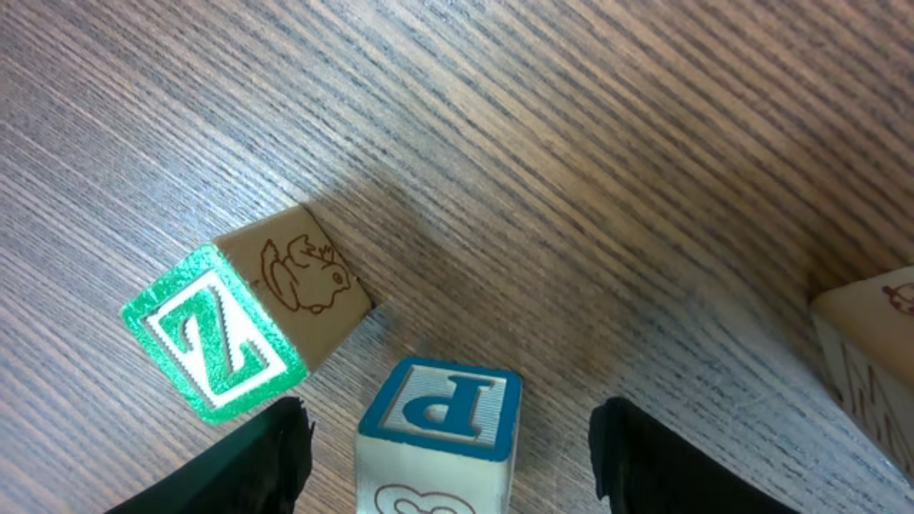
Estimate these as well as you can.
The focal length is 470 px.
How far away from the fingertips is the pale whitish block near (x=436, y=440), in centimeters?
1.1 cm

